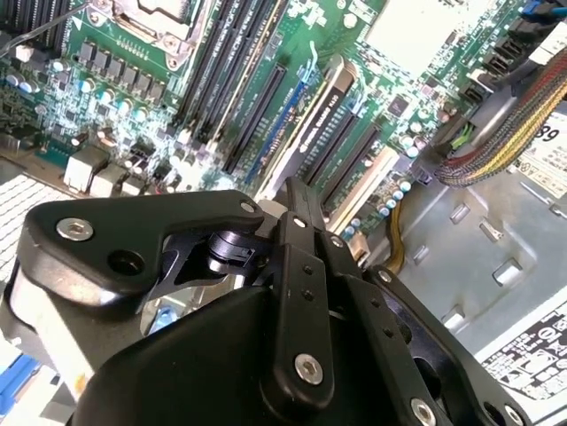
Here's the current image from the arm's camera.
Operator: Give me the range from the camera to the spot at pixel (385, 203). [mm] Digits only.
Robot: 283
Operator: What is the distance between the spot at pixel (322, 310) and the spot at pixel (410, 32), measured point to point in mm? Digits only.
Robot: 213
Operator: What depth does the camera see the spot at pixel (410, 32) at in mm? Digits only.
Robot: 225
